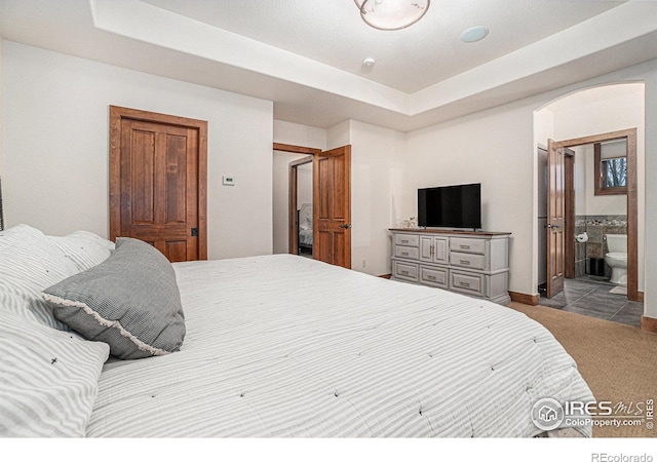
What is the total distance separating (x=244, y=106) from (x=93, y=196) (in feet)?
6.11

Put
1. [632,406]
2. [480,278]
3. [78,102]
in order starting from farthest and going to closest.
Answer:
[480,278] > [78,102] > [632,406]

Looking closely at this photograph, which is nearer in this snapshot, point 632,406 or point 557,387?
point 557,387

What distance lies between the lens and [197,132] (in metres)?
3.37

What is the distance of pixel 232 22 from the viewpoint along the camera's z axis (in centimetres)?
274

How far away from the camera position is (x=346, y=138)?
15.1 ft

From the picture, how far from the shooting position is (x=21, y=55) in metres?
2.54

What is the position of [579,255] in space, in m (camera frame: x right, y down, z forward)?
(4.53, 0.44, 5.42)

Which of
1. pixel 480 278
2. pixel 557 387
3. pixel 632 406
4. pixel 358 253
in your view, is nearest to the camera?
pixel 557 387

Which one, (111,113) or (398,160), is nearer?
(111,113)

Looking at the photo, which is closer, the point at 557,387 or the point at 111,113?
the point at 557,387

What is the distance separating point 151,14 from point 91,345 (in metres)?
2.94

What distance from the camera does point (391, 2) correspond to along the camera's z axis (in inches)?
85.2

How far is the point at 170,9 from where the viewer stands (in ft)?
8.48

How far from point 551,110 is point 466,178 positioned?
164 centimetres

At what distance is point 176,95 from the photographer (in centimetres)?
322

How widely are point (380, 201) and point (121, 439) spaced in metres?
4.63

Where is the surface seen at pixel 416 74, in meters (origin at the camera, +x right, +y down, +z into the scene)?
(1.09, -1.94, 3.73)

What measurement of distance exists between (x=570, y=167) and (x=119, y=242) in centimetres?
623

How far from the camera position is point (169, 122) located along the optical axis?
3.18 meters

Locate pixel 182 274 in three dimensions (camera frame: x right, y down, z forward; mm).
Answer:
(-943, 281, 1938)

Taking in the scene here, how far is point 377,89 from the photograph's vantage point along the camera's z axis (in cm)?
398

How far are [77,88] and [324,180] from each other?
313cm
